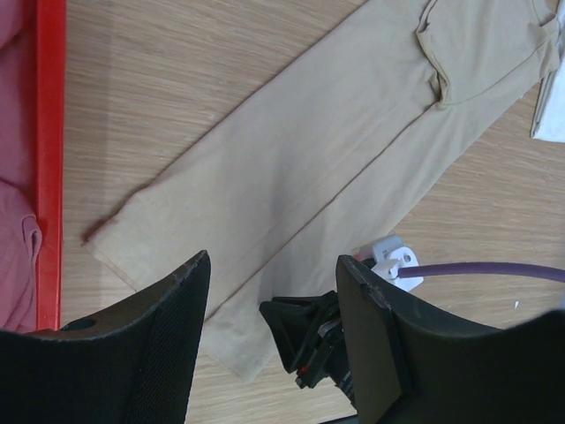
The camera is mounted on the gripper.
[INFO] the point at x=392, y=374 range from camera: 7.8cm
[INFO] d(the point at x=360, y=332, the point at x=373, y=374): 1.6cm
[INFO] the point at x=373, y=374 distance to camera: 9.2cm
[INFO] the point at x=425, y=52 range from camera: 41.4cm
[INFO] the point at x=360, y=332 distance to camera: 10.7cm
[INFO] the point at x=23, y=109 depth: 21.8cm
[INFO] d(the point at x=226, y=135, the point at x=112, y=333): 29.1cm
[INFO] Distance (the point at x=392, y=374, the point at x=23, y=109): 25.7cm
